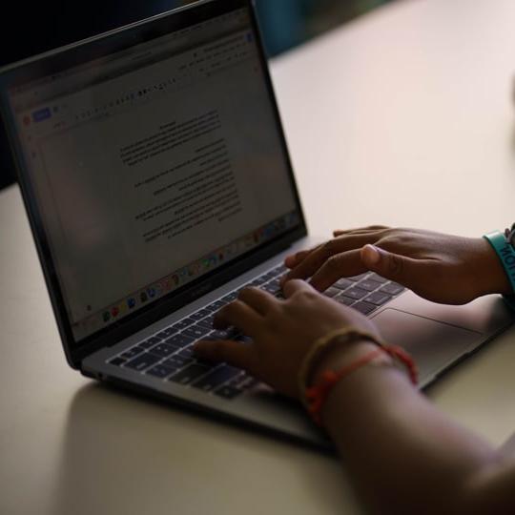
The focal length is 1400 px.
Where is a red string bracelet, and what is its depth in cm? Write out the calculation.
Location: (336, 376)
Edge pixels: (306, 400), (405, 352)
Size in the image = √((405 - 306)² + (400 - 352)²) = 110 px
Real size ≈ 6.9 cm
Depth = focal length × real size / size in the image = 1400 × 6.9 / 110 = 87.8 cm
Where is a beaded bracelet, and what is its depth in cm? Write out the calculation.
Location: (335, 377)
Edge pixels: (299, 386), (400, 347)
Size in the image = √((400 - 299)² + (386 - 347)²) = 108 px
Real size ≈ 6.9 cm
Depth = focal length × real size / size in the image = 1400 × 6.9 / 108 = 89.4 cm
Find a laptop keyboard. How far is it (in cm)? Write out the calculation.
Location: (200, 325)
Edge pixels: (109, 362), (392, 282)
Size in the image = √((392 - 109)² + (362 - 282)²) = 294 px
Real size ≈ 21.3 cm
Depth = focal length × real size / size in the image = 1400 × 21.3 / 294 = 101.4 cm
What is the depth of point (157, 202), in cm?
107.1
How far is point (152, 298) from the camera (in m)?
1.065
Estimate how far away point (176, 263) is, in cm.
108.8
